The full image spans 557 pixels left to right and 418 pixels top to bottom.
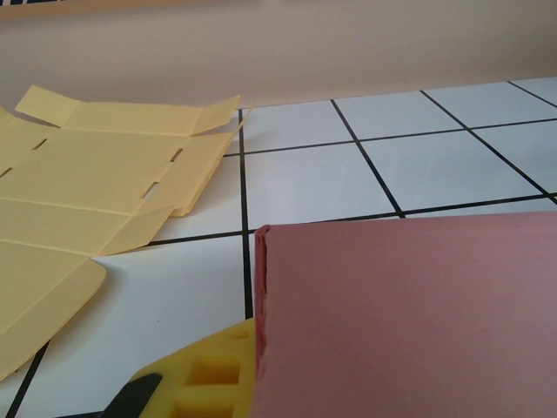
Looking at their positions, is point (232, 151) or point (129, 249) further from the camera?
point (232, 151)

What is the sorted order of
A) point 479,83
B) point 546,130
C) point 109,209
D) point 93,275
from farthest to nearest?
point 479,83, point 546,130, point 109,209, point 93,275

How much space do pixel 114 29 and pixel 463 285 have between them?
15.80 inches

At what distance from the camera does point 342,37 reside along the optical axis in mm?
372

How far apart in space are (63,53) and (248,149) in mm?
235

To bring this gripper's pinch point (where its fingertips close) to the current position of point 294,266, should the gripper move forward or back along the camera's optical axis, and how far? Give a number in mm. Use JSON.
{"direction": "back", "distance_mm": 23}

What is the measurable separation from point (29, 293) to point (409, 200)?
0.234 meters

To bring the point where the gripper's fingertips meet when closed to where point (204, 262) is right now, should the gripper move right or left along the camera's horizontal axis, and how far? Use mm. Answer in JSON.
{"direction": "left", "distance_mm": 44}

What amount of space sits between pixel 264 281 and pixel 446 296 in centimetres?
3.5

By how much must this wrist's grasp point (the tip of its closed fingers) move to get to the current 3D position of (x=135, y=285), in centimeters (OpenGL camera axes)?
(-8.0, -0.7, -9.6)

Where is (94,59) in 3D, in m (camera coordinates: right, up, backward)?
(-0.194, 0.161, -0.363)

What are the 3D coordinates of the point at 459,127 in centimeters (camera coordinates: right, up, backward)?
(16.3, 7.5, -30.6)

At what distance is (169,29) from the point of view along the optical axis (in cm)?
35.3

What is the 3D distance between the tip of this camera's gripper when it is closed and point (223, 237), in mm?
128

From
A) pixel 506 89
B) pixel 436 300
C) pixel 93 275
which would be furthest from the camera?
pixel 506 89

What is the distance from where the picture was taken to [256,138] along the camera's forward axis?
1.041 feet

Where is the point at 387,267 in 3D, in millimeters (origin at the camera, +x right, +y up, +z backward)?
(22, -11, -69)

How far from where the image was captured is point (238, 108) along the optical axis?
1.338 feet

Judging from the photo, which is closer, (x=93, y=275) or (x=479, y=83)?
(x=93, y=275)

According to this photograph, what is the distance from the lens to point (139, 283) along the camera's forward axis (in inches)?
7.50

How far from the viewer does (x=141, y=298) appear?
183 millimetres

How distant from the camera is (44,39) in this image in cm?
34.8

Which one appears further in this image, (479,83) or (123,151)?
(479,83)

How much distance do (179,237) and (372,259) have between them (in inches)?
6.60

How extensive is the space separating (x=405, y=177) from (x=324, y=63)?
0.200 meters

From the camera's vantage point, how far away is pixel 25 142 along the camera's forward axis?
0.321 metres

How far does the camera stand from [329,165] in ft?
0.893
